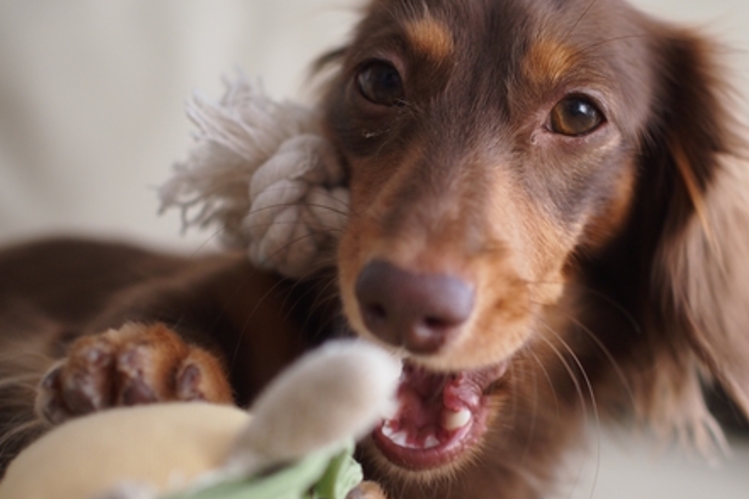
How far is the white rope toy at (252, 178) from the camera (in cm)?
32.6
